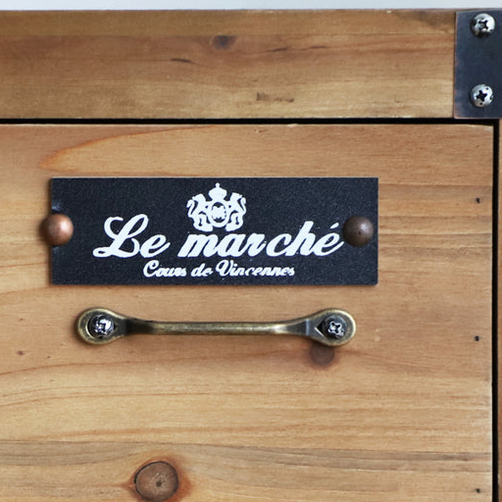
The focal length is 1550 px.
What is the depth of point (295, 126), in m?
0.54
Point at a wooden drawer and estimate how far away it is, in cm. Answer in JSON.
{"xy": [221, 390], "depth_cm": 54.6}
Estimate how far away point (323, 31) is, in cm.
53.9
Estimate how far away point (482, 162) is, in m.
0.54
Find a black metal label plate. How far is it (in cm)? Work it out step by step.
Position in the image: (214, 229)
Edges: (51, 248), (376, 234)
Span in pixels = √((376 - 51)² + (248 - 234)²) = 325 px
Physical span ≈ 11.4 cm
Depth = focal length × physical span / span in pixels = 1550 × 11.4 / 325 = 54.4 cm
